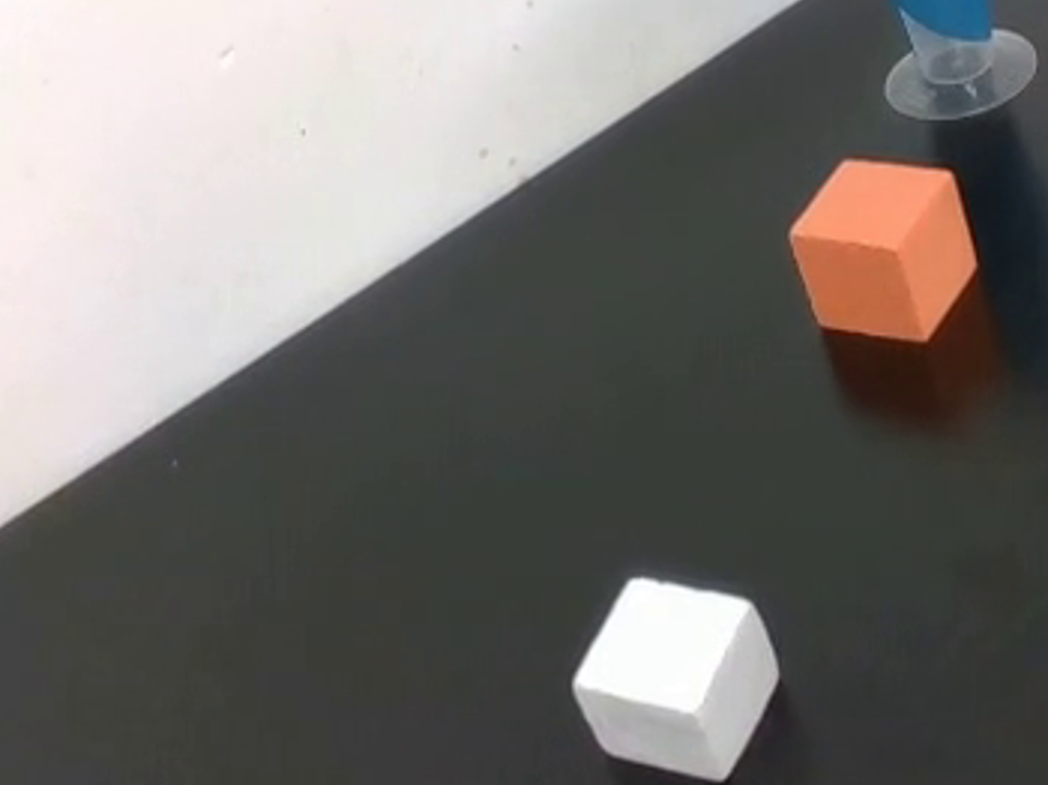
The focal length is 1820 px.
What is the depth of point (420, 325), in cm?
60.3
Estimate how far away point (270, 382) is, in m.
0.61
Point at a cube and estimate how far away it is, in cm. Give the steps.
Position in the image: (678, 675)
Edge pixels: (635, 763), (719, 594)
Span in pixels = √((719 − 635)² + (763 − 594)²) = 189 px
Real span ≈ 4.3 cm
Depth = focal length × real span ÷ span in pixels = 1820 × 4.3 ÷ 189 = 41.4 cm
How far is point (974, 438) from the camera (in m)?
0.48
